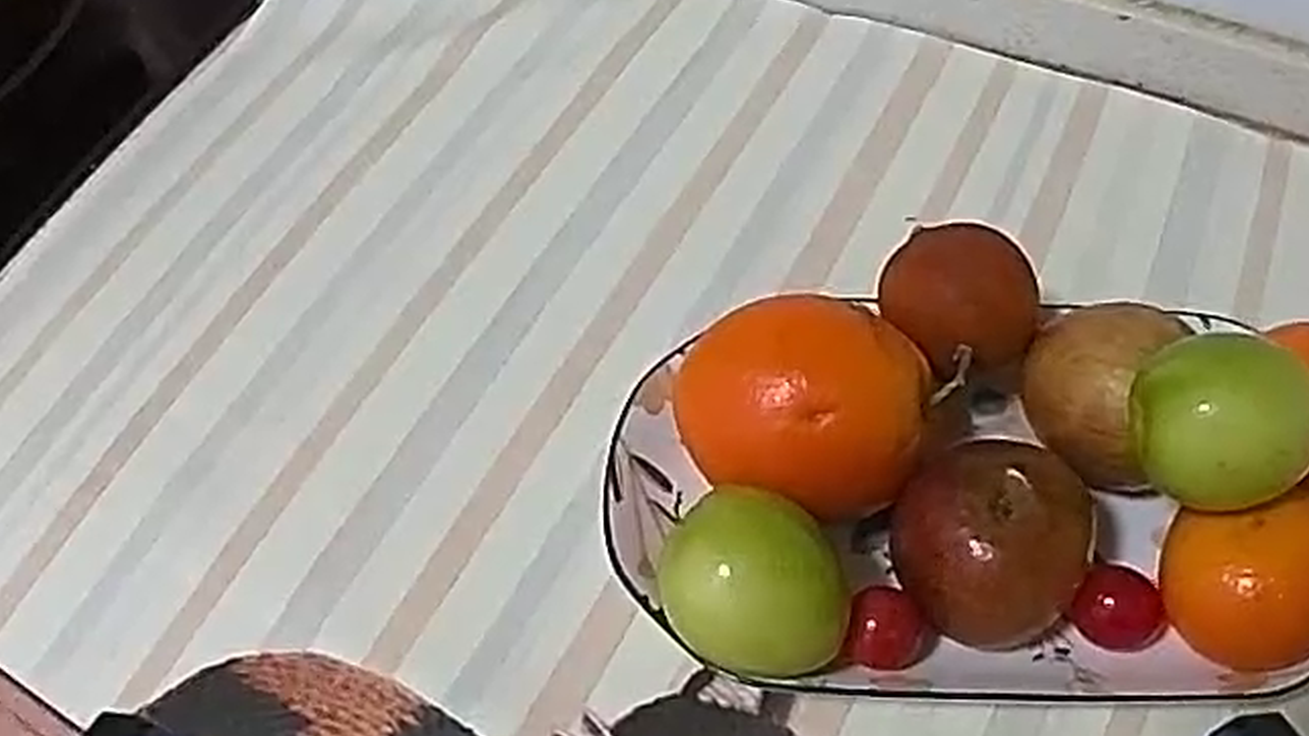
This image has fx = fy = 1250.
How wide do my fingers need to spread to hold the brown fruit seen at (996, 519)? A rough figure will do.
0.06 meters
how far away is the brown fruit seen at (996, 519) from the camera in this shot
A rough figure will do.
0.36 meters
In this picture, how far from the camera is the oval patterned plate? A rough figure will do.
0.38 meters
